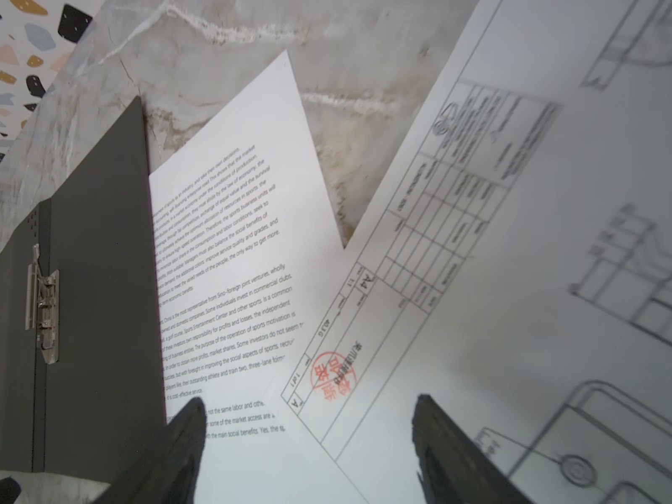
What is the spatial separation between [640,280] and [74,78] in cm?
56.1

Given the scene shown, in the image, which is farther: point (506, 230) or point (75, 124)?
point (75, 124)

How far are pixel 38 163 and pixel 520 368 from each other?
0.61 m

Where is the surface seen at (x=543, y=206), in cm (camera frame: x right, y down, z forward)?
(7.2, -1.5, 10.6)

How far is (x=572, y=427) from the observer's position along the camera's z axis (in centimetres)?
9.8

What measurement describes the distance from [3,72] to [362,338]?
0.66 metres

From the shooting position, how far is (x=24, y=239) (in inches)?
14.34

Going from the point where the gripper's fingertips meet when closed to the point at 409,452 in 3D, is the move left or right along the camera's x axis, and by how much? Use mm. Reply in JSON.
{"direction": "right", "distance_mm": 39}

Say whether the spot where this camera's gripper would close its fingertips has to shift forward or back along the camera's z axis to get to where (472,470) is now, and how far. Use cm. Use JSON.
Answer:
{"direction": "back", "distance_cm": 2.7}

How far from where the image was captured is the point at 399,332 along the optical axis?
0.12m

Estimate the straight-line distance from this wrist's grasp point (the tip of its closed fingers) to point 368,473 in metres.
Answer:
0.06

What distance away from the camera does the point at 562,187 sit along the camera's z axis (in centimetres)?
10.4

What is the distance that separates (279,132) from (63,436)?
35.6cm

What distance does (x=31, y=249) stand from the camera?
34.9 centimetres

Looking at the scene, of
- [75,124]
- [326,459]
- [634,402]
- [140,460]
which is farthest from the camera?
[75,124]

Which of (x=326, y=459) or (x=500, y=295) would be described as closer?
(x=500, y=295)

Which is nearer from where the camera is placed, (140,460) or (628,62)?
(140,460)

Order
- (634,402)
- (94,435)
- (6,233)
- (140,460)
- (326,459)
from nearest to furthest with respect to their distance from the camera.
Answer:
(140,460), (634,402), (326,459), (94,435), (6,233)

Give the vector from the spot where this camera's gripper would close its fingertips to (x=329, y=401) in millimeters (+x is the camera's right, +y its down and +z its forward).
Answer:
(6, 17, 42)

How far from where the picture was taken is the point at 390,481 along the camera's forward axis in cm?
12.1

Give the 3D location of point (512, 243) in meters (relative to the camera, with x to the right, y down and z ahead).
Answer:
(0.063, -0.003, 0.109)

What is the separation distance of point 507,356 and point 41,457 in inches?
18.06

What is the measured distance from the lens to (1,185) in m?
0.49

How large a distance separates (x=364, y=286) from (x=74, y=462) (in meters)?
0.33

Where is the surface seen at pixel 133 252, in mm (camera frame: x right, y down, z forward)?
(-177, 0, 229)

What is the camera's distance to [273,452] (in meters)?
0.15

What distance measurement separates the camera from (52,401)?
0.930 ft
